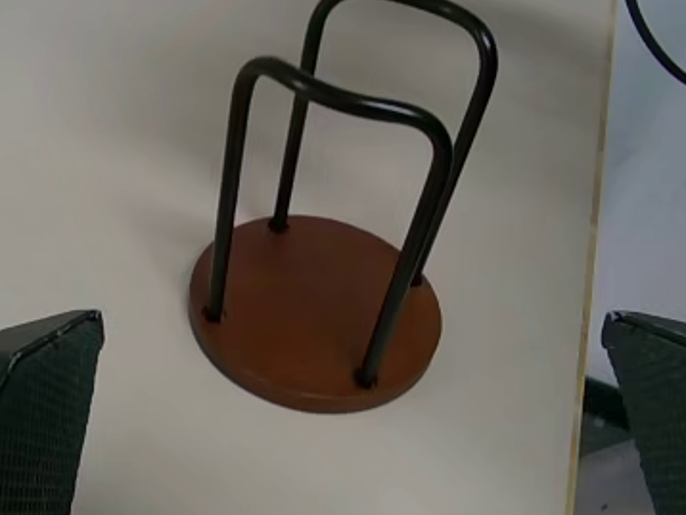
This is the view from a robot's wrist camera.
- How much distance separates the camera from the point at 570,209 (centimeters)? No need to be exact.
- 38 cm.
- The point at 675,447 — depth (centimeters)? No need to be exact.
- 9 cm.
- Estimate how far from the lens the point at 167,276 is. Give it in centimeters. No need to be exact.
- 29 cm.
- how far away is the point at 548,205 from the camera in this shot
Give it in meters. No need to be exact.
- 0.38 m.
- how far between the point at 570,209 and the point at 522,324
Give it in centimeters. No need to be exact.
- 9 cm.
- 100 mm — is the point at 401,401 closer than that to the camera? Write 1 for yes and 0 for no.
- 0
